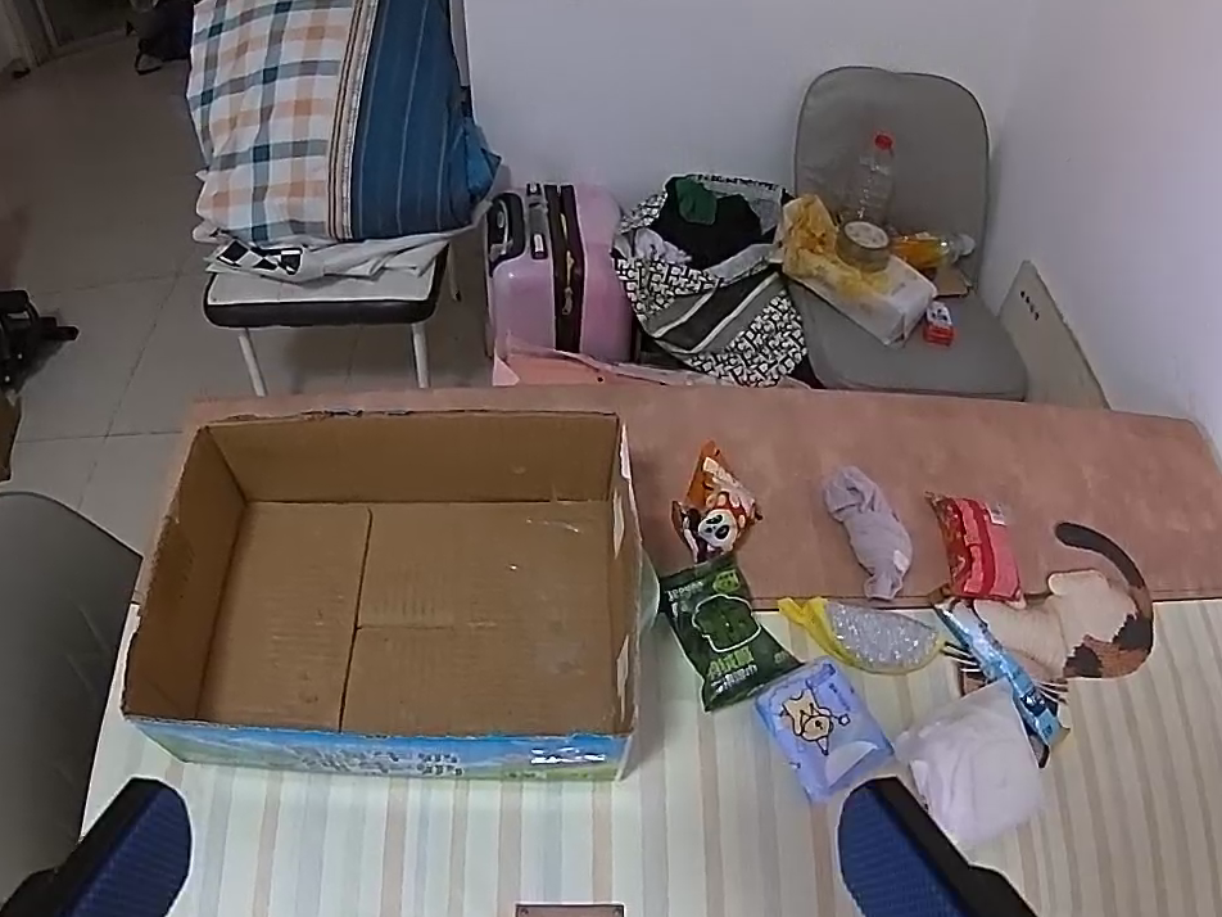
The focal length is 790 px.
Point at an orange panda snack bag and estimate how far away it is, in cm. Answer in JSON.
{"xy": [715, 502], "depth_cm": 62.3}
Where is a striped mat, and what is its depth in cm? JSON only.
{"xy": [379, 888], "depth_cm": 51.3}
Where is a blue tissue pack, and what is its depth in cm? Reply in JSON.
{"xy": [822, 727], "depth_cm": 53.4}
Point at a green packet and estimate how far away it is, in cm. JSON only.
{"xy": [722, 637], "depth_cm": 56.4}
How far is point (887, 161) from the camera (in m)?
1.14
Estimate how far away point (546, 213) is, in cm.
126.7
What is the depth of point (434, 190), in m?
1.21
